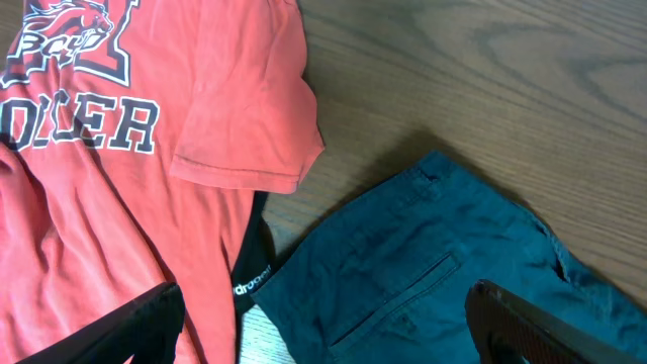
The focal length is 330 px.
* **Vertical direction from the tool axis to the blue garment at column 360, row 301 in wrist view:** down
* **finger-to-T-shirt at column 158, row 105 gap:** 27.5 centimetres
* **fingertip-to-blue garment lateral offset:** right by 3.1 centimetres
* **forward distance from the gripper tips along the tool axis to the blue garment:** 14.5 centimetres
